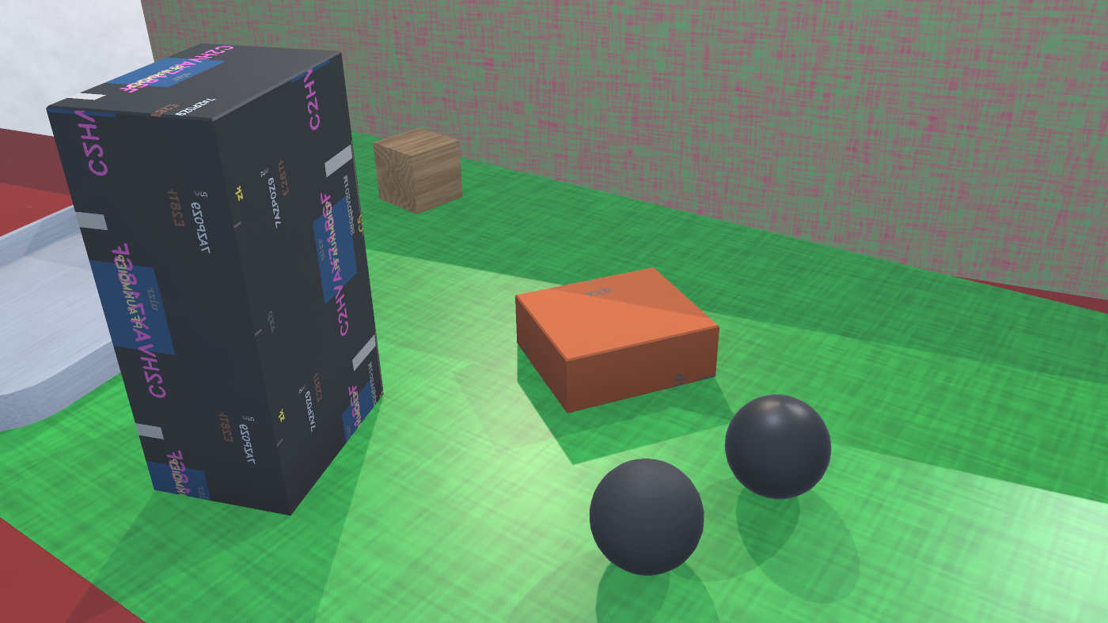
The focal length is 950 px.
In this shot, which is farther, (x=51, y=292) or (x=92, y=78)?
(x=92, y=78)

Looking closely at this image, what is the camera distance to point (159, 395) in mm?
375

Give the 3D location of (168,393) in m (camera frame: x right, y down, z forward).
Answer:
(-0.152, 0.032, 0.373)

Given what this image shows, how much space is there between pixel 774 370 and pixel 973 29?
0.48 meters

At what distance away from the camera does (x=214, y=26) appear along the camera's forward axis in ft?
3.65

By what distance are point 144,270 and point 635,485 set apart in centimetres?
19.5

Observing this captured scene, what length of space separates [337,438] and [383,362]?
77mm

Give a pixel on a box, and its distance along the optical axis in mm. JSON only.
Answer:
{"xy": [615, 338], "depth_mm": 450}

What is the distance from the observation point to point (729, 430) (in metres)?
0.39

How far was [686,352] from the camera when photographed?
18.09 inches

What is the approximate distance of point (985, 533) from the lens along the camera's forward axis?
374 millimetres

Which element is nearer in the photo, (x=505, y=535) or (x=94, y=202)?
(x=94, y=202)

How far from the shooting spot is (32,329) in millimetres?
522

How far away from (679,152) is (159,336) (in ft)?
2.23

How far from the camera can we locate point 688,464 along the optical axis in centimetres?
41.5

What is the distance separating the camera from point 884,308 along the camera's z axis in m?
0.53

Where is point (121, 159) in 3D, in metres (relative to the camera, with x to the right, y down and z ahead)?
(-0.148, -0.052, 0.324)

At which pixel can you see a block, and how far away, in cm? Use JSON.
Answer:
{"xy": [418, 170], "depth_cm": 64.9}

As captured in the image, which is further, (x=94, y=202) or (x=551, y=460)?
(x=551, y=460)
